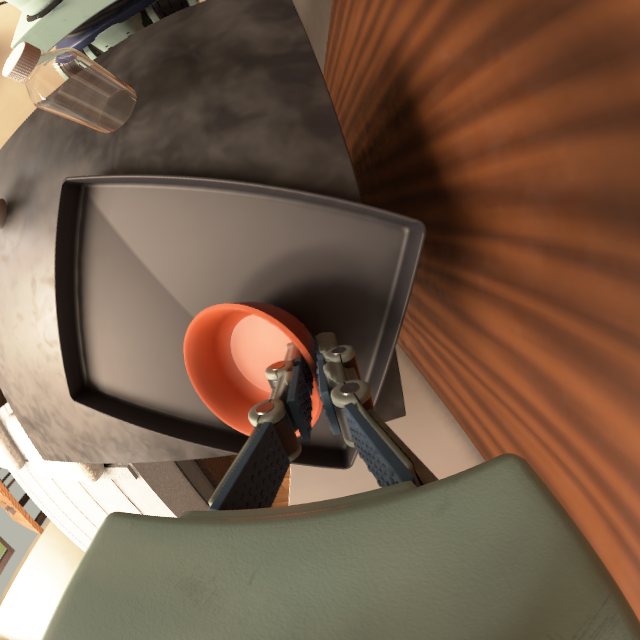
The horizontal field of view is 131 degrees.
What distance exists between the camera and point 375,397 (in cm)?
21.0

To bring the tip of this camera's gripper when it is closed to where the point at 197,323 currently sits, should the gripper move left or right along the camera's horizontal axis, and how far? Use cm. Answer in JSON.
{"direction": "left", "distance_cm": 7.5}

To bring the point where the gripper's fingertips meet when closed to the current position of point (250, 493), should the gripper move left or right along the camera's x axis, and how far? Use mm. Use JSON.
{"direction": "left", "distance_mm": 19}

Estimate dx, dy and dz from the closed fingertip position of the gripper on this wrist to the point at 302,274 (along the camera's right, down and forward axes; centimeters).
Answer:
(-1.0, -6.1, 3.8)

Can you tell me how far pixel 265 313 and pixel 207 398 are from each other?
0.312 ft

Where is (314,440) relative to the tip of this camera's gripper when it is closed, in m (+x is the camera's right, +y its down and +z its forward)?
(-0.002, 0.089, 0.084)

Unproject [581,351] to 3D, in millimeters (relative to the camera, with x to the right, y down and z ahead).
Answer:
(240, 29, 176)

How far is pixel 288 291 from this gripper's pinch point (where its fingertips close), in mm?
67

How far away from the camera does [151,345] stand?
0.712 ft

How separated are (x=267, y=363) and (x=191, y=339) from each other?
0.196 ft

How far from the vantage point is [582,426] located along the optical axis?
0.176 m

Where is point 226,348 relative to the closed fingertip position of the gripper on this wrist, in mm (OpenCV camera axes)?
(-70, -5, 41)

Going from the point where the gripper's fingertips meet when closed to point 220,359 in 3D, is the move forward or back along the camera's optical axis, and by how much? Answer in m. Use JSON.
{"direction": "forward", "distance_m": 0.040}

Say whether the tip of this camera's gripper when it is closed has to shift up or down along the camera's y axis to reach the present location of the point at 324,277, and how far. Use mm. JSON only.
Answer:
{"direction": "up", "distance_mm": 59}

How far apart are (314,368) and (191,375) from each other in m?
0.099

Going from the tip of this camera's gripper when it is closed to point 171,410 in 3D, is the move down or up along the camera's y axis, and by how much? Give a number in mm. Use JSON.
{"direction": "down", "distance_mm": 61}

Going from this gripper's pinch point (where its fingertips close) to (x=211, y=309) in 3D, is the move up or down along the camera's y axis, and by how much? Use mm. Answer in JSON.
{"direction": "up", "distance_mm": 34}

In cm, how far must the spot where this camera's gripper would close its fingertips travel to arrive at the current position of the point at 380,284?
8.6

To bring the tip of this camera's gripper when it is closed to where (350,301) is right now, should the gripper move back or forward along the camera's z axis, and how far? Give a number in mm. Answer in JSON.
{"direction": "forward", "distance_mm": 46}

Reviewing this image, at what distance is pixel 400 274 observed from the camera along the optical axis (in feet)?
0.674
